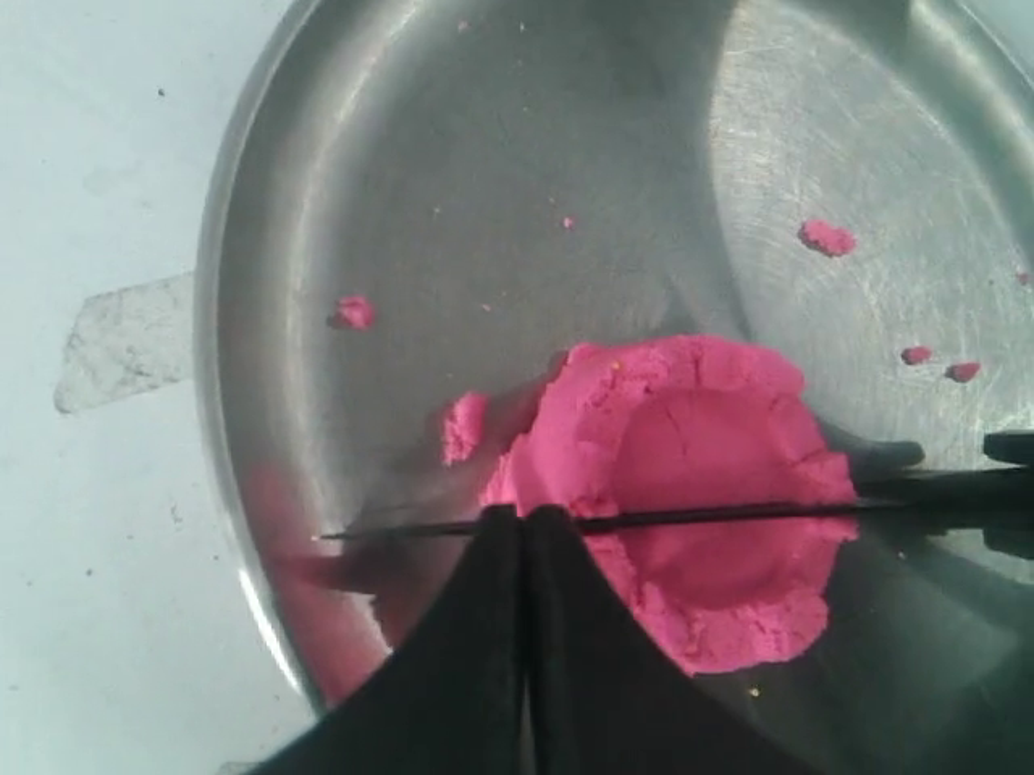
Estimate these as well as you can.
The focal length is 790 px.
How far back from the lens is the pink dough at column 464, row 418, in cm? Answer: Roughly 16.8 centimeters.
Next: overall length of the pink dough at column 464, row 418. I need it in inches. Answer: Roughly 0.6 inches.
